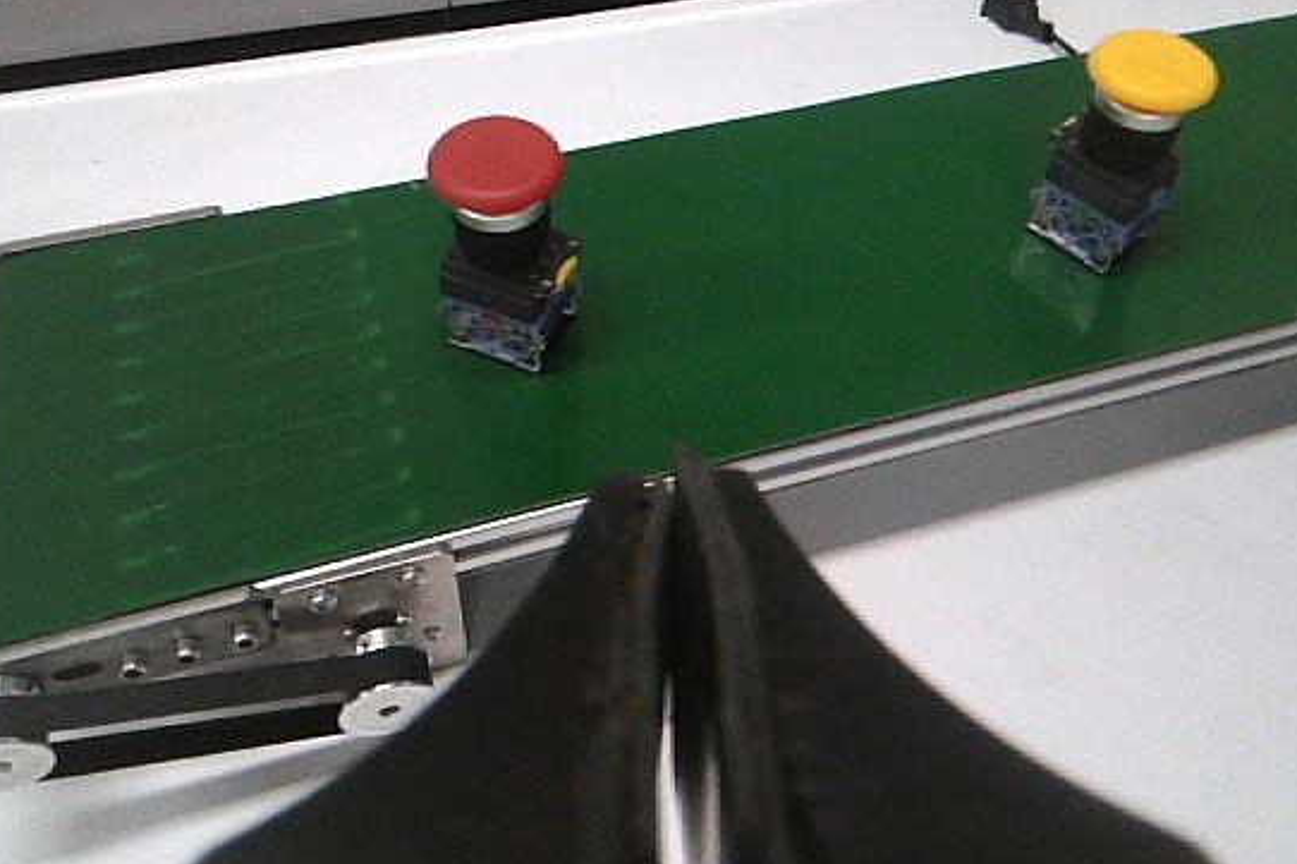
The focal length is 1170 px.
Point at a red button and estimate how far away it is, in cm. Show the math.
Pixel: (496, 166)
Edges: (429, 165), (563, 165)
Size in pixels = 563 - 429 = 134 px
True size ≈ 3.6 cm
Distance = focal length * true size / size in pixels = 1170 * 3.6 / 134 = 31.4 cm
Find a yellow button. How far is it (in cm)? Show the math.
Pixel: (1149, 70)
Edges: (1090, 71), (1214, 71)
Size in pixels = 1214 - 1090 = 124 px
True size ≈ 3.6 cm
Distance = focal length * true size / size in pixels = 1170 * 3.6 / 124 = 34.0 cm
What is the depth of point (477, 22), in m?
0.611
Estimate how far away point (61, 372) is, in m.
0.366
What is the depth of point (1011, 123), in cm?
45.9
